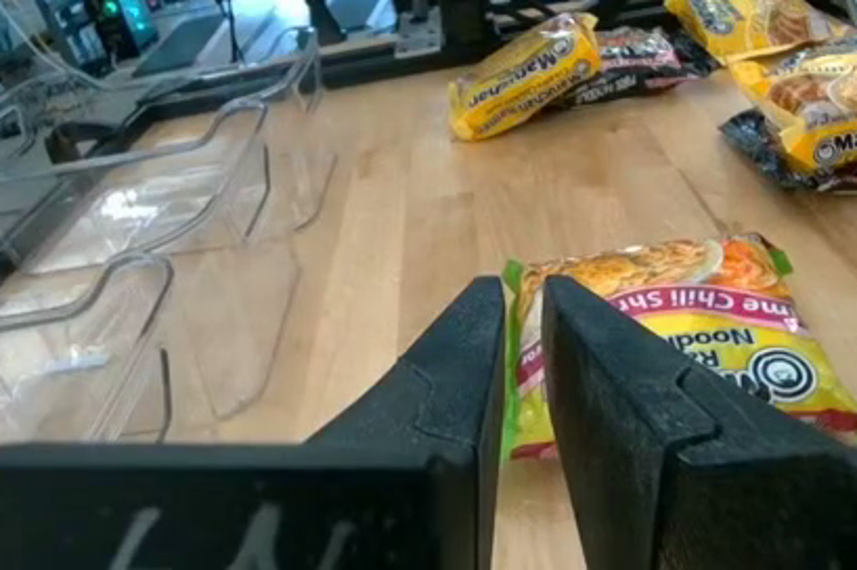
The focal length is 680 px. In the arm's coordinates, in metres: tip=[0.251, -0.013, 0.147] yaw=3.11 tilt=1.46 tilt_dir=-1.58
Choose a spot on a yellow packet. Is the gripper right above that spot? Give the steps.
Yellow packet: pixel (547, 59)
Where the gripper would land: below the picture
Error right in the picture ≈ 0.040 m
Error up in the picture ≈ 0.434 m
Picture right, in the arm's axes = (cos(yaw), sin(yaw)) = (cos(3.11), sin(3.11)) = (-1.000, 0.032)
Picture up, in the arm's axes = (-sin(yaw), cos(yaw)) = (-0.032, -1.000)
Move = error right × picture right + error up × picture up = 0.040 × (-1.000, 0.032) + 0.434 × (-0.032, -1.000) = (-0.054, -0.433) m
Goal = tip + move = (0.251, -0.013) + (-0.054, -0.433) = (0.197, -0.446) m
Distance to move = √((-0.054)² + (-0.433)²) = 0.436 m
Lined up (within 0.02 m)? 0.436 ≥ 0.02, so no
